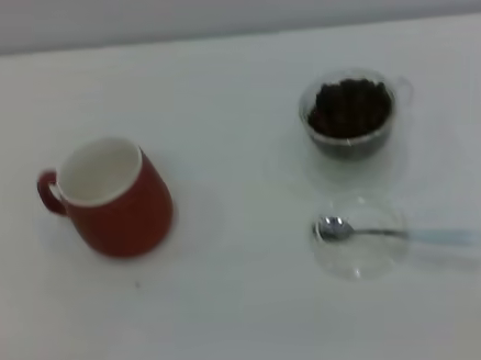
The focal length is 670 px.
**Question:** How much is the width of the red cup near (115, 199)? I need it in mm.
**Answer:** Close to 87 mm.

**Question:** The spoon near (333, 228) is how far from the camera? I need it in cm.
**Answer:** That's 60.1 cm.

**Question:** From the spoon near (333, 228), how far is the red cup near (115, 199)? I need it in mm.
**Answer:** About 194 mm, straight-line.

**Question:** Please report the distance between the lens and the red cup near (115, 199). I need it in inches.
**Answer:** It's 22.0 in away.

